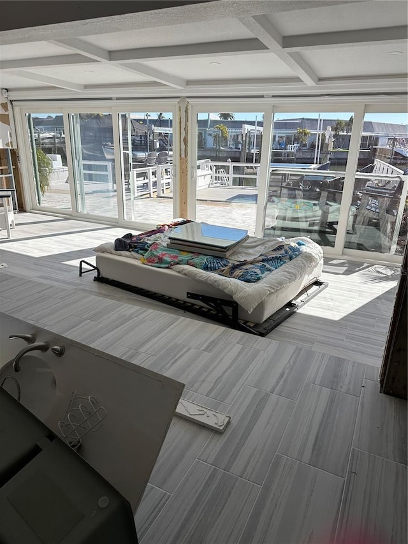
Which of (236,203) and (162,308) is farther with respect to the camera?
(236,203)

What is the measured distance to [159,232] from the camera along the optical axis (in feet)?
15.2

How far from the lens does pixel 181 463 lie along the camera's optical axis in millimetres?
1516

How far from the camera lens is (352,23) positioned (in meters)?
2.46

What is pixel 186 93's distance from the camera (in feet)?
17.7

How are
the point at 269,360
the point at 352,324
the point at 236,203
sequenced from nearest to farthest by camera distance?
the point at 269,360, the point at 352,324, the point at 236,203

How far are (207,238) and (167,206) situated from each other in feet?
8.58

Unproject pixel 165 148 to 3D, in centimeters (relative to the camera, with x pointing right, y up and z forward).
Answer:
(-62, 199, 611)

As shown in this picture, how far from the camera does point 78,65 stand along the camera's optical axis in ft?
12.6

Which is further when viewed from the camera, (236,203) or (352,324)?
(236,203)

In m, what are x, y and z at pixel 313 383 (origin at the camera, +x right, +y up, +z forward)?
(0.59, -0.60, 2.03)

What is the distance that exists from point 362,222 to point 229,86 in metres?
2.50

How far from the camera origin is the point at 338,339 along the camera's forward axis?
297cm

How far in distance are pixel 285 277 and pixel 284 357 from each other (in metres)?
1.18

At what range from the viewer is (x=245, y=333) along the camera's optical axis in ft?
8.59

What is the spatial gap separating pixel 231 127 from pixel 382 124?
6.58 feet

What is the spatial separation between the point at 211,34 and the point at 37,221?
204 inches

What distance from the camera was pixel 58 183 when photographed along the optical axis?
24.3 ft

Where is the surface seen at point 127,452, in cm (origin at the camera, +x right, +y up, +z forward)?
(-21, -50, 105)

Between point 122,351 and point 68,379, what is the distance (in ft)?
3.60

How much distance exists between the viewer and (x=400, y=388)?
1888mm

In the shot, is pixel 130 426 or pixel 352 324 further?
pixel 352 324

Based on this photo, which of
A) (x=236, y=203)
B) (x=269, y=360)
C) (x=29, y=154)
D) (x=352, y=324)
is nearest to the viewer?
(x=269, y=360)
